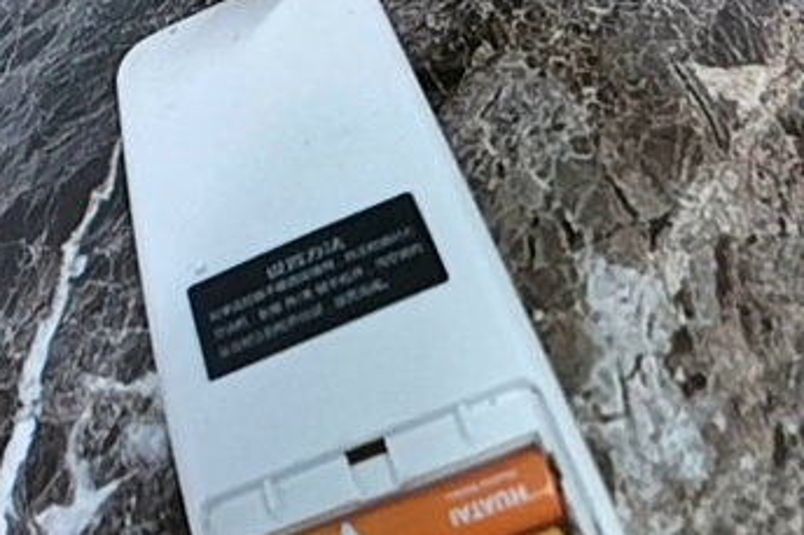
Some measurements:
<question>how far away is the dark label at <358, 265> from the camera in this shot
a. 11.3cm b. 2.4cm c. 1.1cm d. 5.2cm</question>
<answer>a</answer>
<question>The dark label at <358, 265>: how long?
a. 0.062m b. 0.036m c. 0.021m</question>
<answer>b</answer>
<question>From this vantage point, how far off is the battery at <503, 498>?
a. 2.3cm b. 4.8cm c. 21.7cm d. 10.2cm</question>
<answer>d</answer>
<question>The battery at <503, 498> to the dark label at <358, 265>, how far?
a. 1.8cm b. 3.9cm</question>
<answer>b</answer>
